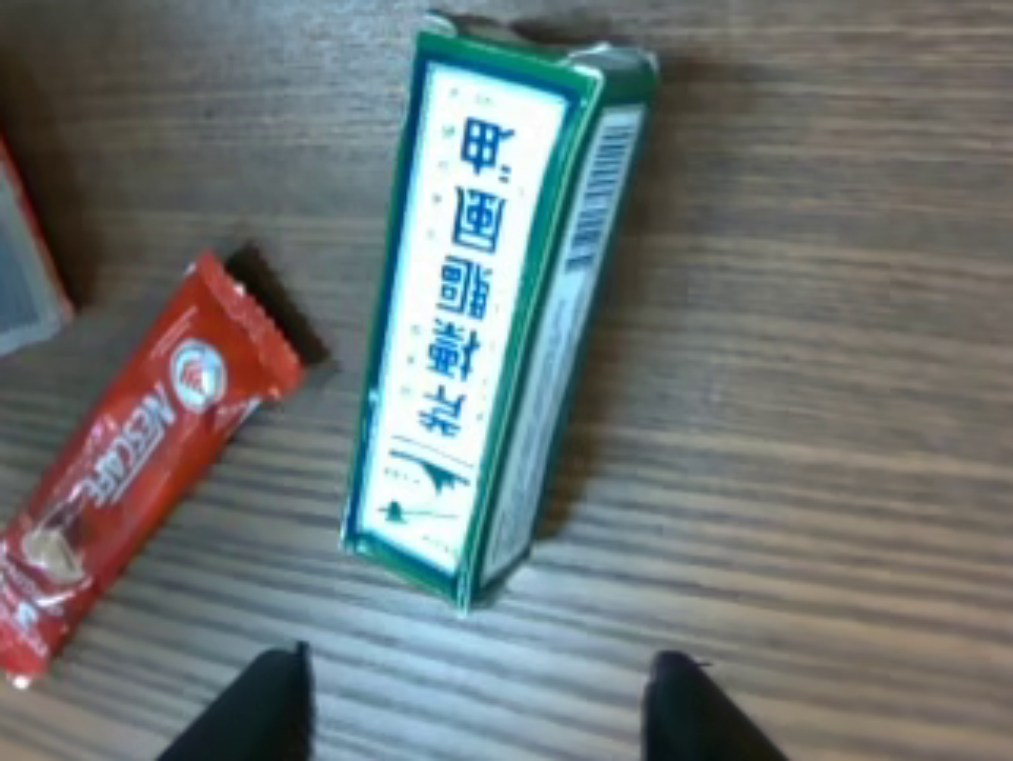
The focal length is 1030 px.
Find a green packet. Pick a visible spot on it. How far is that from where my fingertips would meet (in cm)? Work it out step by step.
Where the fingertips would meet: pixel (474, 698), depth ≈ 9.5 cm
Green packet: pixel (525, 124), depth ≈ 14.7 cm
Ahead = object depth − fingertip depth = 14.7 − 9.5 = 5.2 cm
Right of the fingertips ≈ 0.7 cm
Down from the fingertips ≈ -6.3 cm
Straight-line distance = √(ahead² + right² + down²) = √(5.2² + 0.7² + (-6.3)²) = 8.2 cm
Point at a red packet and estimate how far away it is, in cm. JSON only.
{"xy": [216, 367], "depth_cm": 21.0}
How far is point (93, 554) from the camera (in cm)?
25.1
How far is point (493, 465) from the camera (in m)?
0.17
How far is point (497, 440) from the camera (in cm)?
16.5
